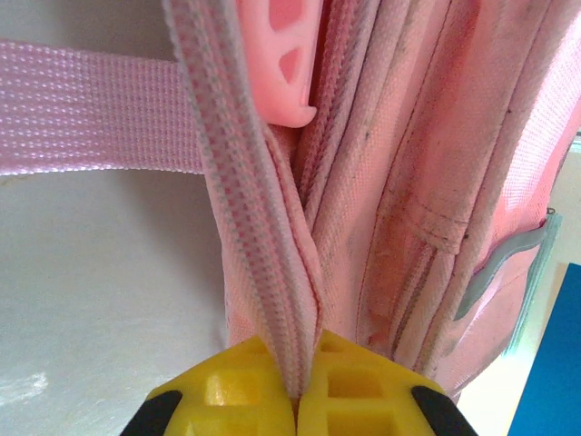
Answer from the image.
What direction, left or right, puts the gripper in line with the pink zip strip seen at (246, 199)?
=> left
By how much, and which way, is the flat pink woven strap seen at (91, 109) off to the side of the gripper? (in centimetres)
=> 4.8 left
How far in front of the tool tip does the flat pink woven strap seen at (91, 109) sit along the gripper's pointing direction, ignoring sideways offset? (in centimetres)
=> 1.5
